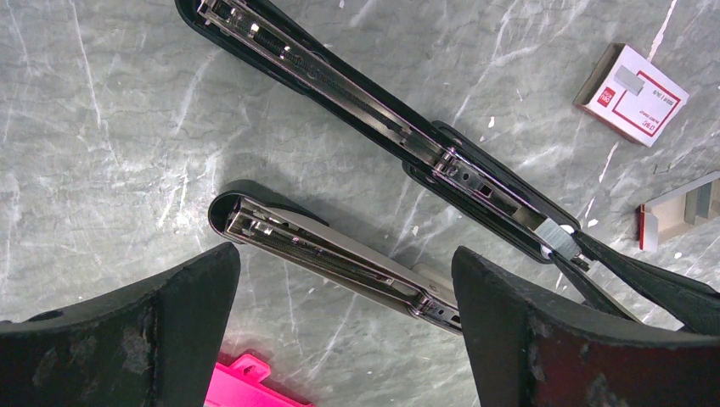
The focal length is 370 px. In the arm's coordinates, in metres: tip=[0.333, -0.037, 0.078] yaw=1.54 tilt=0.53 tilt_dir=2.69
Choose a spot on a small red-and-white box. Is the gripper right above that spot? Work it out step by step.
Small red-and-white box: at (631, 97)
Where the gripper would land: (320, 186)
Offset right in the image ≈ 0.193 m
Offset up in the image ≈ 0.050 m
Image right, in the arm's axes = (cos(yaw), sin(yaw)) = (cos(1.54), sin(1.54)) = (0.031, 1.000)
Image up, in the arm's axes = (-sin(yaw), cos(yaw)) = (-1.000, 0.031)
Move = offset right × image right + offset up × image up = 0.193 × (0.031, 1.000) + 0.050 × (-1.000, 0.031) = (-0.044, 0.195) m
New position = tip + move = (0.333, -0.037) + (-0.044, 0.195) = (0.289, 0.158) m
Length of the move = √((-0.044)² + 0.195²) = 0.200 m
Lined up (within 0.02 m)? 0.200 ≥ 0.02, so no
